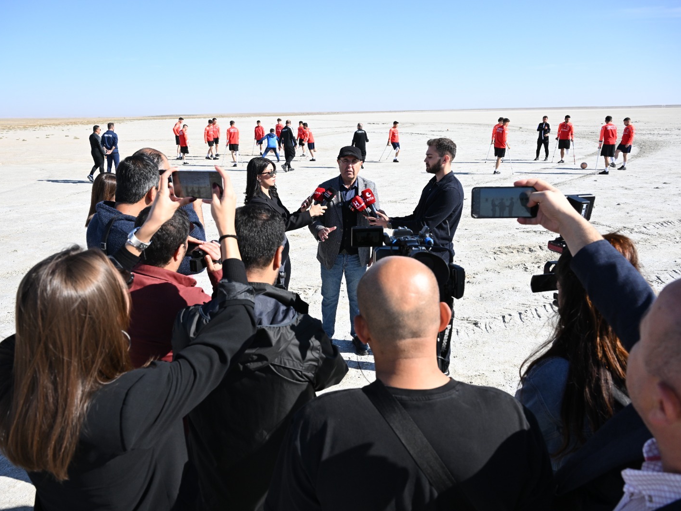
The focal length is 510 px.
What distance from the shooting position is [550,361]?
2.07 metres

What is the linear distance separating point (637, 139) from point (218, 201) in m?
32.7

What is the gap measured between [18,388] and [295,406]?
41.1 inches

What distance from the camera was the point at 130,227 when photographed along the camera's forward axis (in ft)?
11.2

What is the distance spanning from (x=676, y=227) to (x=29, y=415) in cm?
1046

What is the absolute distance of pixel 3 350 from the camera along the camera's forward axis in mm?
1724

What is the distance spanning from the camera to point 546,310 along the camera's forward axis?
6.03 meters

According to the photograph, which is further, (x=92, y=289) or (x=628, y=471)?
(x=92, y=289)

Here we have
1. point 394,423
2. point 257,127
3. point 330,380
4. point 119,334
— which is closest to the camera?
point 394,423

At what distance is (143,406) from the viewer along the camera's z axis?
1592 mm

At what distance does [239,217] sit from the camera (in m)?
2.53

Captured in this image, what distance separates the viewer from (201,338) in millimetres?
1798

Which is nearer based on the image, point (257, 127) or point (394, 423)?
point (394, 423)

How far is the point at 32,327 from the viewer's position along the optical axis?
155 centimetres

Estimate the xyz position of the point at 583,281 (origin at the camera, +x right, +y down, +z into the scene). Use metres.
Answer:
(0.79, 0.08, 1.68)

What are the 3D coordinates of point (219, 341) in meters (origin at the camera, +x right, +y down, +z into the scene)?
(-0.42, 0.30, 1.78)

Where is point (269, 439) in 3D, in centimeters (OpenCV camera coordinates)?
(-31, 79, 219)

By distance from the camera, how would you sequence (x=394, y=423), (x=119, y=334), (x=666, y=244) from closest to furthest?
(x=394, y=423) → (x=119, y=334) → (x=666, y=244)

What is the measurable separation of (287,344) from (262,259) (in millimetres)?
501

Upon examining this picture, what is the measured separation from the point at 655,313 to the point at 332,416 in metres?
0.87

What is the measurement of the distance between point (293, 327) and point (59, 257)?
89cm

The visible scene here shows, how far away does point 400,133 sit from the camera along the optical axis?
40768 mm

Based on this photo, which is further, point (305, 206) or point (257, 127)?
point (257, 127)
